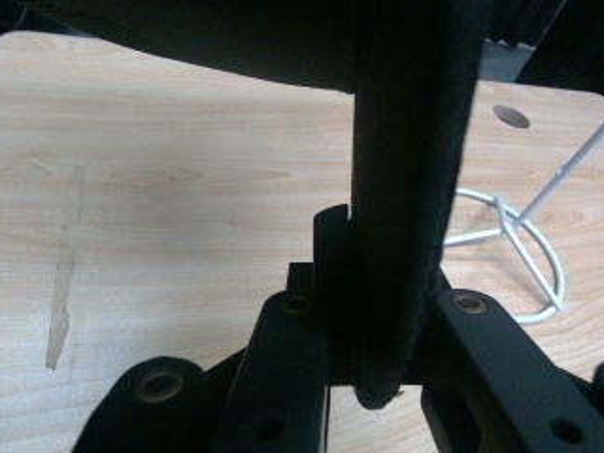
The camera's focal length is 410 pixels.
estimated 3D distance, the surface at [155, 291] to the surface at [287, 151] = 0.170m
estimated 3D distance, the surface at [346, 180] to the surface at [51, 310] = 0.229m
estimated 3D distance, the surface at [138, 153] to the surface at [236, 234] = 0.105m
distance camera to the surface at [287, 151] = 0.358m
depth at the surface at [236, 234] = 0.287m
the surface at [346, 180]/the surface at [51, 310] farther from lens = the surface at [346, 180]
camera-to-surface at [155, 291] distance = 0.246m
